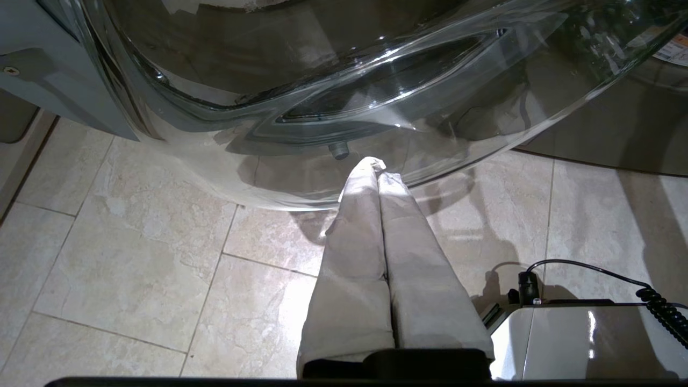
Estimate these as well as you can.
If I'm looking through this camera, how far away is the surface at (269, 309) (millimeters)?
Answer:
706
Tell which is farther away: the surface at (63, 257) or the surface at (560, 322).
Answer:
surface at (63, 257)
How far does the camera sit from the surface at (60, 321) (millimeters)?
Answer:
704
